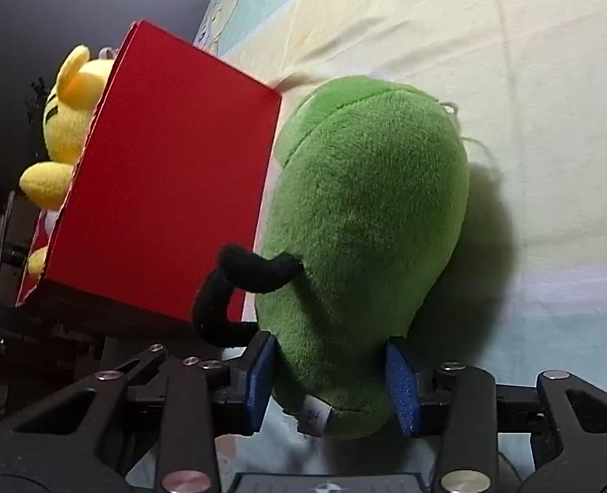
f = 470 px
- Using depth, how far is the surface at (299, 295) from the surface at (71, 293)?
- About 7.4 inches.
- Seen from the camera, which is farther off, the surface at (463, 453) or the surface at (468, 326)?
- The surface at (468, 326).
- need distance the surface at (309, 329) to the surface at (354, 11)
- About 10.6 inches.
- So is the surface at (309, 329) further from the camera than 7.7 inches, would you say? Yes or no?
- No.
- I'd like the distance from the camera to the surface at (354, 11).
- About 12.4 inches.
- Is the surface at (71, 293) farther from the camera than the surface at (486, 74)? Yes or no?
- Yes.
